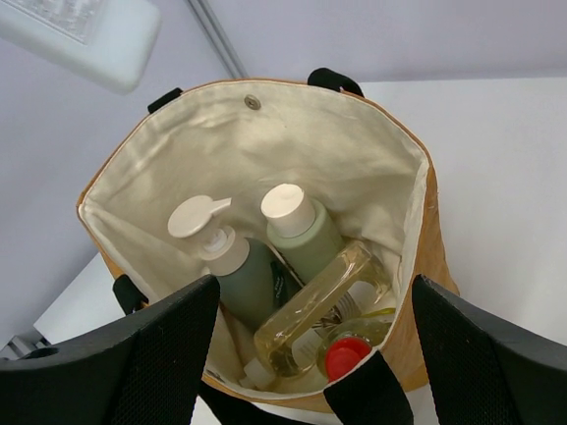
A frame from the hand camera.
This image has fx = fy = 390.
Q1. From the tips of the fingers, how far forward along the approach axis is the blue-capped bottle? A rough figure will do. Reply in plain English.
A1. This photo doesn't show any blue-capped bottle.

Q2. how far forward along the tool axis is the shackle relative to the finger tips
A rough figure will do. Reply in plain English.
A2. This photo doesn't show any shackle.

Q3. Left or right of the gripper: the grey-green pump bottle seen at (241, 280)? Reply in plain English.
A3. Left.

Q4. Along the approach vector, what's the offset from the TCP to the amber bottle? A rough figure will do. Reply in plain English.
A4. 11cm along the approach axis.

